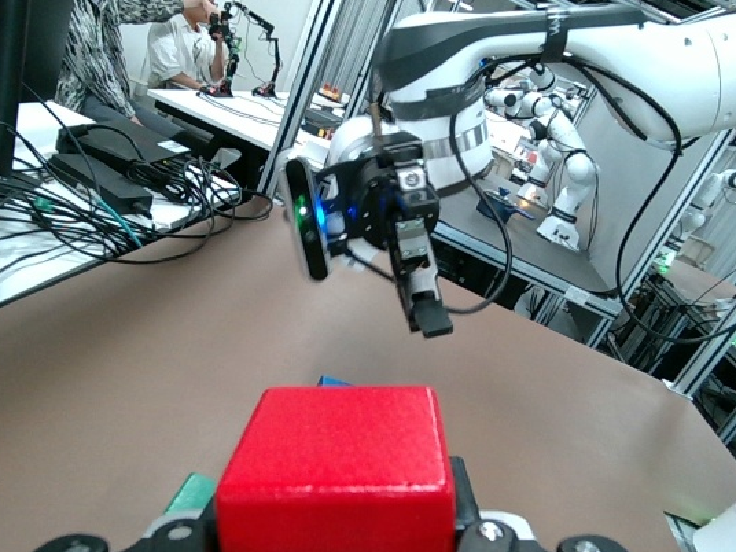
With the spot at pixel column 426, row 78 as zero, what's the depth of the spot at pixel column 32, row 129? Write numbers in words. Sixty centimetres.
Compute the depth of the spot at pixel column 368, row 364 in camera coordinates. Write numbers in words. Eighty-four centimetres.
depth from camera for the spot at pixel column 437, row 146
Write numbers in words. Fifty-two centimetres.
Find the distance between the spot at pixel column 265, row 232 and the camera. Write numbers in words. One hundred sixteen centimetres.
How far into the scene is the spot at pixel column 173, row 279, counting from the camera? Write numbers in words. Eighty-three centimetres.
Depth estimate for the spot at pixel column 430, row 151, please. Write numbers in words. Fifty-three centimetres.
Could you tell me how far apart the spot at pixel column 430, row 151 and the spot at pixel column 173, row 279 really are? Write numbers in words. Forty-nine centimetres.
